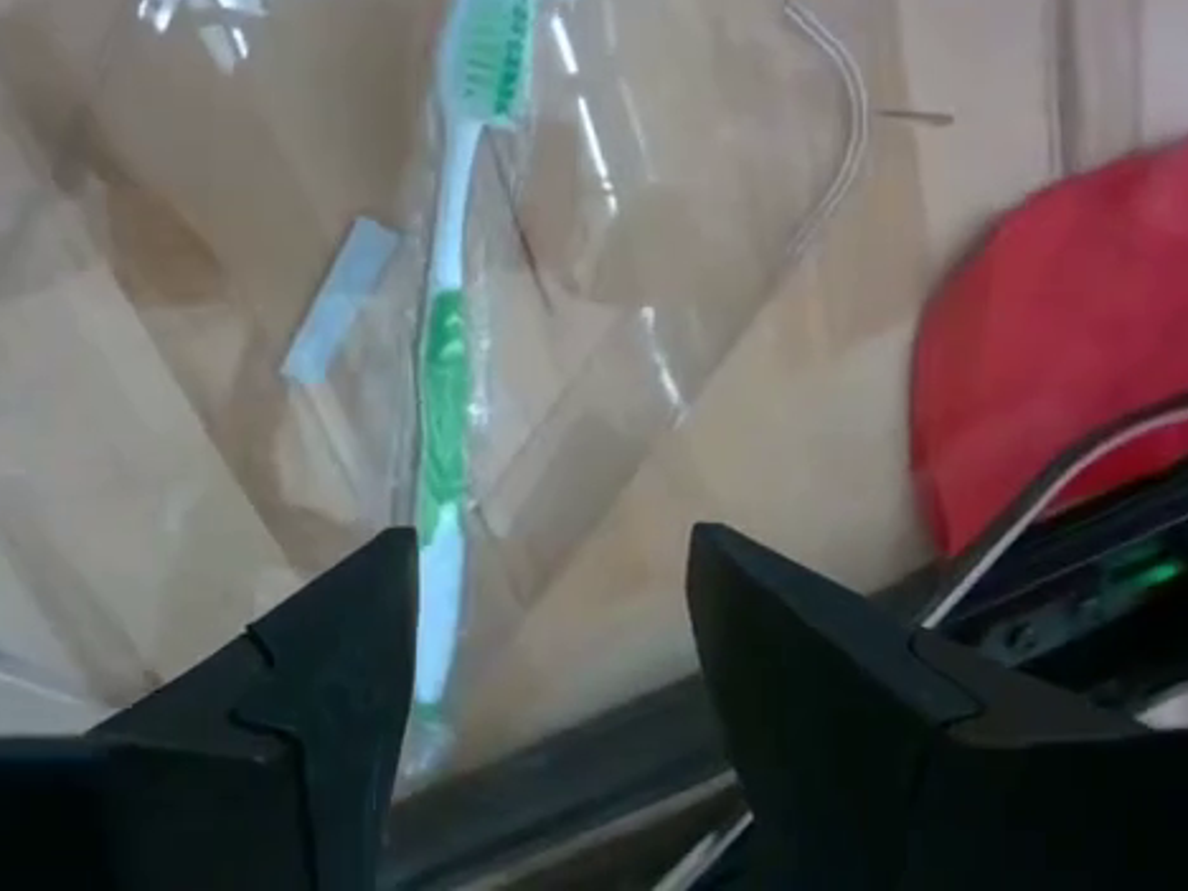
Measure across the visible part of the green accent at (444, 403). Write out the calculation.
Actual span ≈ 5.2 cm
Edge pixels: (439, 509), (451, 291)
Span in the image = sqrt((451 - 439)^2 + (509 - 291)^2) = 218 px
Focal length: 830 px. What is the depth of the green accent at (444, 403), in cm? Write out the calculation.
Distance from the camera = focal length * actual span / span in the image = 830 * 5.2 / 218 = 19.8 cm
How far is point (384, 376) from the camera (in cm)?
18.7
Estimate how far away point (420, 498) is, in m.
0.198
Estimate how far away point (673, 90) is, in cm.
17.4
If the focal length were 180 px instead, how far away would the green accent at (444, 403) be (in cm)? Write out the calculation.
Distance from the camera = focal length * actual span / span in the image = 180 * 5.2 / 218 = 4.3 cm
